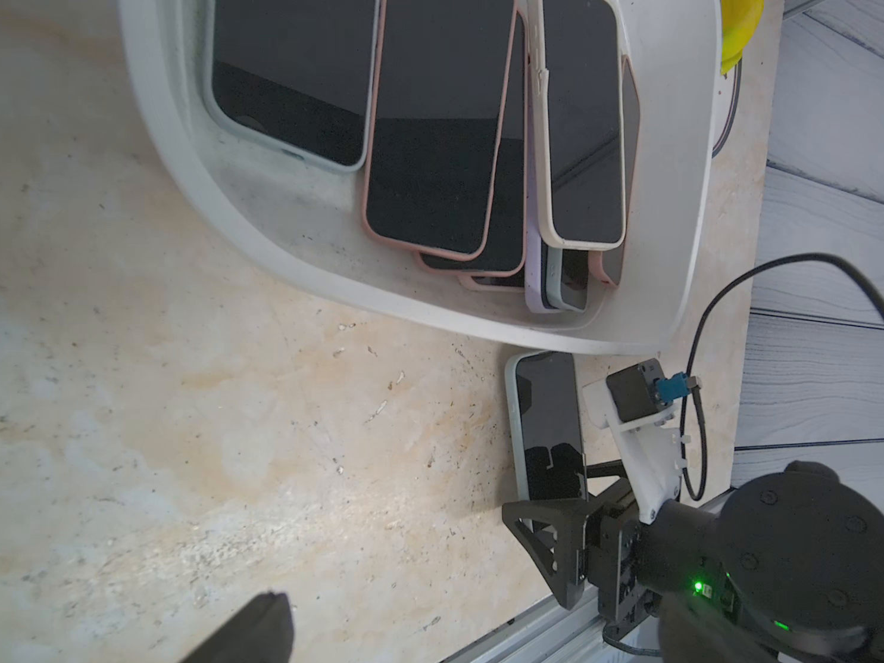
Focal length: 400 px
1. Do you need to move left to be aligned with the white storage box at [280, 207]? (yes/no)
yes
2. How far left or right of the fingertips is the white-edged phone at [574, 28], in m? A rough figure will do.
right by 0.07 m
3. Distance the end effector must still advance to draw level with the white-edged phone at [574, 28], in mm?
around 252 mm
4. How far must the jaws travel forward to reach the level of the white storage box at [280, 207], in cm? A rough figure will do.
around 15 cm
